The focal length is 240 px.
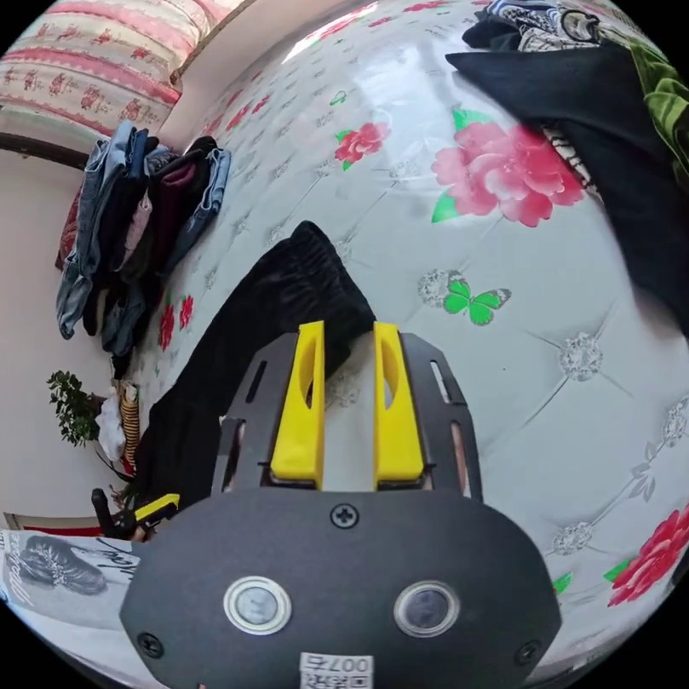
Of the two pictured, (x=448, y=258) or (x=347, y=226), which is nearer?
(x=448, y=258)

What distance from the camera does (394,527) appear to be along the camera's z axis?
0.043 metres

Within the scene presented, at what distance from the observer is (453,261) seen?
0.157 meters

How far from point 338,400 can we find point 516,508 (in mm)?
157

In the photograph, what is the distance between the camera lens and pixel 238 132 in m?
0.461

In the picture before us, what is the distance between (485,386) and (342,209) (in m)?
0.205

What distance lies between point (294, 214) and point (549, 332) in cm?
28.0

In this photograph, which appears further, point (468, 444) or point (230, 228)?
point (230, 228)

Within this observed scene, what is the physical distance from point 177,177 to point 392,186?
493mm

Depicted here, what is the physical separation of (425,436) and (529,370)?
0.107m

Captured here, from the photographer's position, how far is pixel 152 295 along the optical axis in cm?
57.4

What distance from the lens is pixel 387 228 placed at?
7.45 inches

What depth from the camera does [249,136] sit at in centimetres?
40.7

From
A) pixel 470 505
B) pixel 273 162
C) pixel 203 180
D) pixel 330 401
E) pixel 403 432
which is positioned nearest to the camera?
pixel 470 505

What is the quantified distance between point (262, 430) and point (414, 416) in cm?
4.8

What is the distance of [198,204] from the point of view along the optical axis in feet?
1.212

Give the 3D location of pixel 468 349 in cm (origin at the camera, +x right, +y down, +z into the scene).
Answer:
(8.2, 0.4, 14.7)

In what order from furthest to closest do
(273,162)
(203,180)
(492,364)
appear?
(203,180), (273,162), (492,364)

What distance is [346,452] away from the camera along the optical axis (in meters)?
0.185

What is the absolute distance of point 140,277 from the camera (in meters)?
0.454

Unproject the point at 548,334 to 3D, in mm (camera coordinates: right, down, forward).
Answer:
(128, -4, 119)

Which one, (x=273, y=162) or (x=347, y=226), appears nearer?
(x=347, y=226)

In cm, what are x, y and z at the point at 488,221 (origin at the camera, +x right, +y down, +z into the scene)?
(10.8, -8.9, 14.4)
